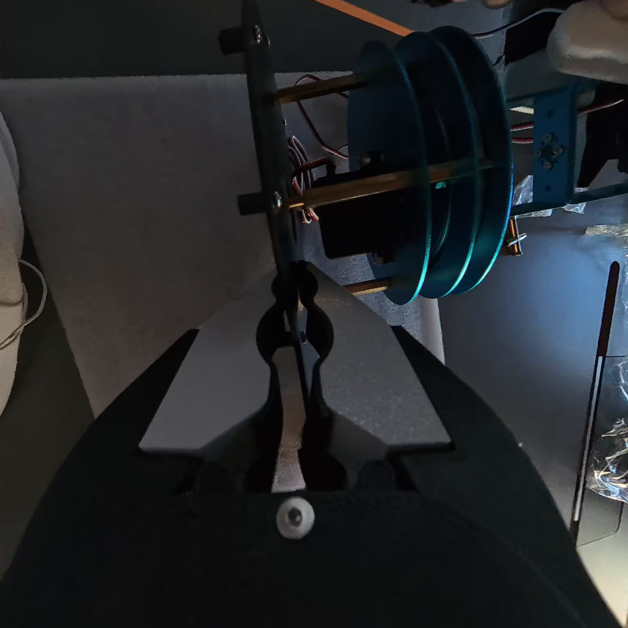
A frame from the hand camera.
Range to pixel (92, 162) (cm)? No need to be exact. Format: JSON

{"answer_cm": 18}

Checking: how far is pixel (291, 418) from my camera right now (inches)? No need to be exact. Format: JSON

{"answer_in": 10}

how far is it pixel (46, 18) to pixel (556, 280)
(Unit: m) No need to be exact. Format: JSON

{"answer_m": 0.48}

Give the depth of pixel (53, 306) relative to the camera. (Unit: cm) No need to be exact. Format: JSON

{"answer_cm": 19}

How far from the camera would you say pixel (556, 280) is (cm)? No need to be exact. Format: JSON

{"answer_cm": 36}

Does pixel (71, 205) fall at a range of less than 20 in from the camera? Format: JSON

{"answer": true}

